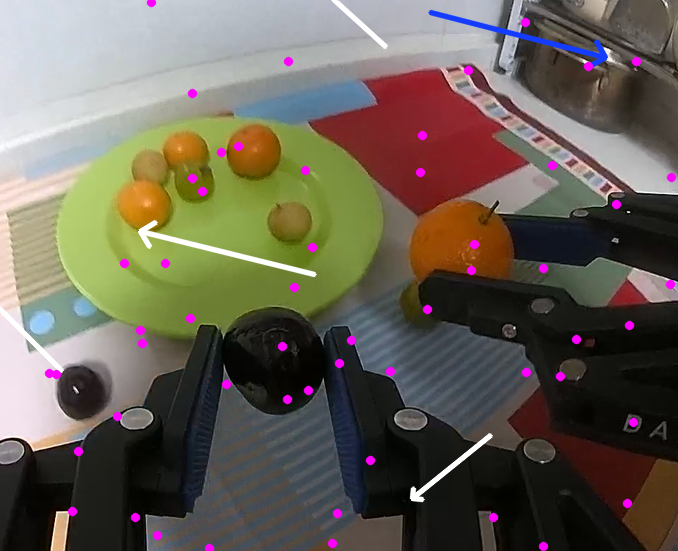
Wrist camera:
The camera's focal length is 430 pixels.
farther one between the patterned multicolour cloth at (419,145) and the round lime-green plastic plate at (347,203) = The patterned multicolour cloth.
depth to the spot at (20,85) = 9.3 inches.
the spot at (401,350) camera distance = 9.4 inches.
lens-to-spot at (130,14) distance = 10.2 inches.
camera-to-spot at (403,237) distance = 11.8 inches.
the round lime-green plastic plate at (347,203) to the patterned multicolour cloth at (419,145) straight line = 5.3 inches.
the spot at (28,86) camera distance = 9.5 inches.
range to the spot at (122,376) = 7.9 inches.
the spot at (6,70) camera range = 8.7 inches.
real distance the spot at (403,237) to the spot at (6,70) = 12.7 inches.
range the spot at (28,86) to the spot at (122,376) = 9.2 inches.
